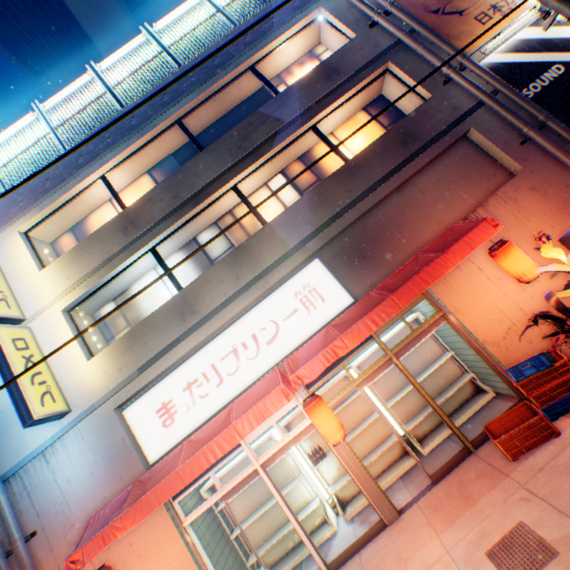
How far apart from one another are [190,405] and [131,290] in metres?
3.97

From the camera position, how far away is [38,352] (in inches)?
280

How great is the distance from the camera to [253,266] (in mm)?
7121

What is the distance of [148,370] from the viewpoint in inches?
269

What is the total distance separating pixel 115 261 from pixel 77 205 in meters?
2.85

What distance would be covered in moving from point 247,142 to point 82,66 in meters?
17.7

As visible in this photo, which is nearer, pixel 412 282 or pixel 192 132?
pixel 412 282

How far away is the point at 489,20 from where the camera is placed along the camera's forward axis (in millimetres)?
7727

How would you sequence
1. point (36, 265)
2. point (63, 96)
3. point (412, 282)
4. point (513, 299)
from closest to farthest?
point (412, 282), point (513, 299), point (36, 265), point (63, 96)

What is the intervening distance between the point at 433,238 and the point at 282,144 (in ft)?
15.4

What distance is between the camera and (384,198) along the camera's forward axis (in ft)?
23.9

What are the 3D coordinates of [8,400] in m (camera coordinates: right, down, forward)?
(-6.87, 2.86, 7.08)

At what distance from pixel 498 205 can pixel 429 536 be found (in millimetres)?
6931

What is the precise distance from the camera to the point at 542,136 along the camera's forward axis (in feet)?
21.7

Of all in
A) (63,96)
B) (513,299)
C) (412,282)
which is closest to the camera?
(412,282)

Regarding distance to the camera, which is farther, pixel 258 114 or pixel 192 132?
pixel 192 132

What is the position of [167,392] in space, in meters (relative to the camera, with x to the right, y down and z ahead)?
(-2.83, 2.60, 6.89)

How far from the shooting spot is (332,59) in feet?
27.2

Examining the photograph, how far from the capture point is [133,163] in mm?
8852

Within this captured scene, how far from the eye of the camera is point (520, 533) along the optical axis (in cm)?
379

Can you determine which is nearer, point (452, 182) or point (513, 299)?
point (513, 299)

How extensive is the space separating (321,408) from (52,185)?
383 inches

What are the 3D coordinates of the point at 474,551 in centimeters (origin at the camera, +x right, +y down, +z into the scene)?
(266, 375, 401)
